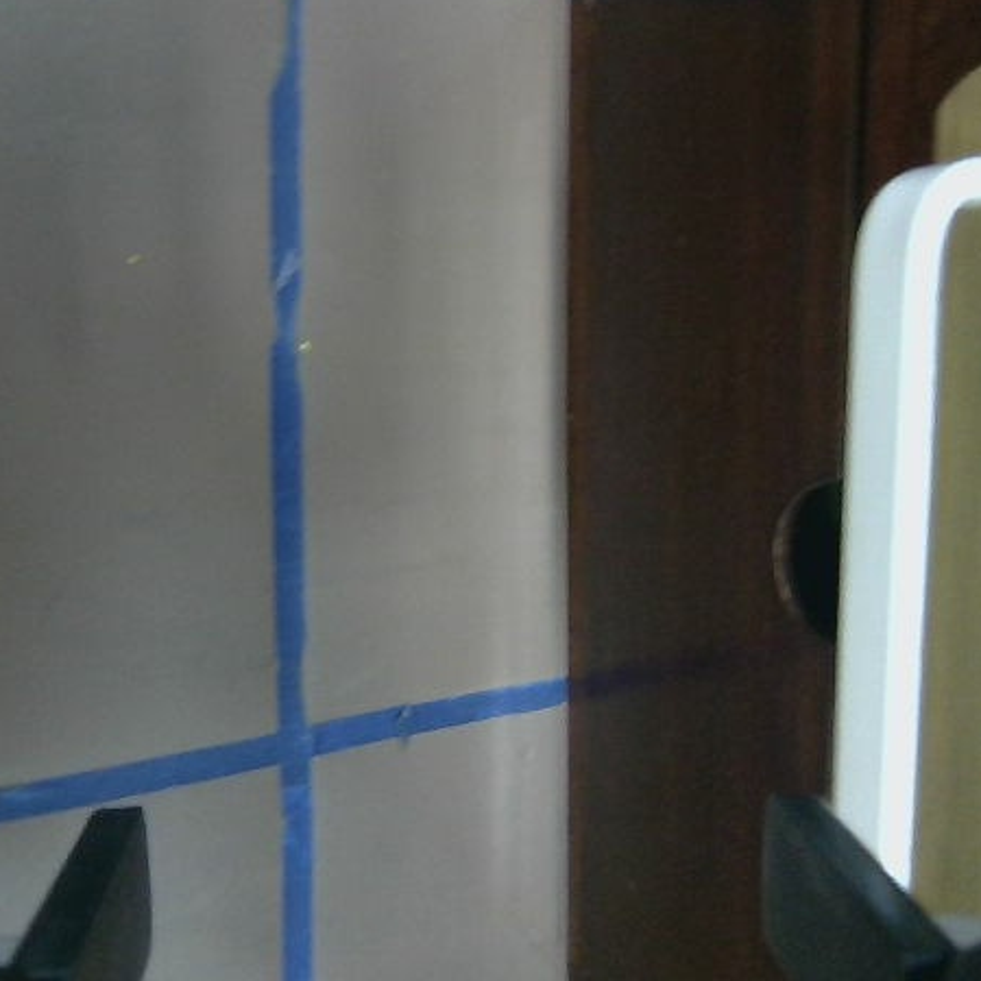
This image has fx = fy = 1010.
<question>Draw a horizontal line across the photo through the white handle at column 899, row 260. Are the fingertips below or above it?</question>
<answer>below</answer>
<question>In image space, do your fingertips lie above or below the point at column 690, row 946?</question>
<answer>above</answer>
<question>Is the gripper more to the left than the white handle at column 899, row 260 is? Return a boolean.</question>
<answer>true</answer>
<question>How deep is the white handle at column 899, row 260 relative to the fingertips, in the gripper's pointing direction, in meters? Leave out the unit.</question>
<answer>0.036</answer>
